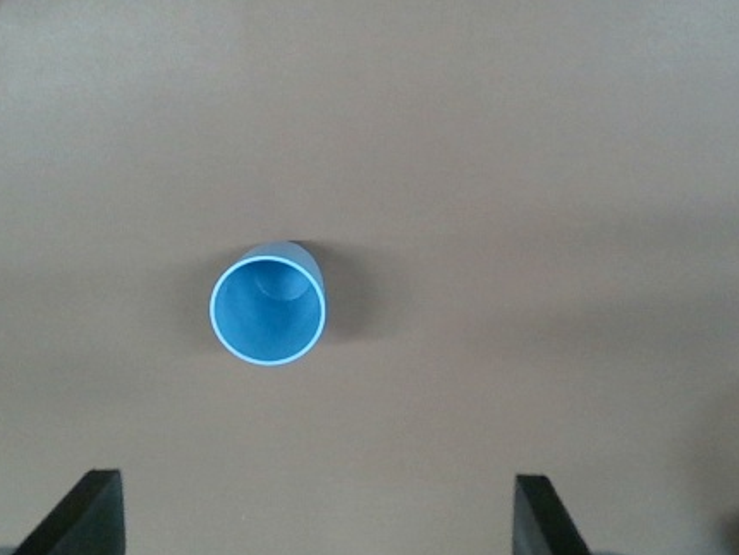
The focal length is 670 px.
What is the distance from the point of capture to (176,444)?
1.967 feet

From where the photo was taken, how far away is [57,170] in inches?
21.06

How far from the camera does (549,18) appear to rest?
0.497 metres

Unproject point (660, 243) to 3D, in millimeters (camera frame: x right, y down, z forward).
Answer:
(239, -28, 543)

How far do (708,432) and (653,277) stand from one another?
155 mm

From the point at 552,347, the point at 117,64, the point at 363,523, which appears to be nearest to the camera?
the point at 117,64

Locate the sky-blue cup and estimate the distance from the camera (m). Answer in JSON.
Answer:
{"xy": [268, 308], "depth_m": 0.538}

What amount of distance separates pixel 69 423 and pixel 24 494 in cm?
8.7

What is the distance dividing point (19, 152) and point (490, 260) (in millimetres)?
393

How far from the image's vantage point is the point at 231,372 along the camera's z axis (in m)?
0.580

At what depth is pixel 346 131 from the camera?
0.523 meters

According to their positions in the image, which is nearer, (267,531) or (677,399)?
(677,399)

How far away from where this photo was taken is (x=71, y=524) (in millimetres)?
126

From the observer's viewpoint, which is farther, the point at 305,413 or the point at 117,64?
the point at 305,413

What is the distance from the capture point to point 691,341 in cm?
56.6

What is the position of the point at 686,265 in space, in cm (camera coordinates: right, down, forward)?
(26.2, -1.0, 54.8)

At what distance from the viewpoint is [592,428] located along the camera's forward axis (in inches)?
23.19

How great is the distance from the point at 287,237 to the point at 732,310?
378 mm
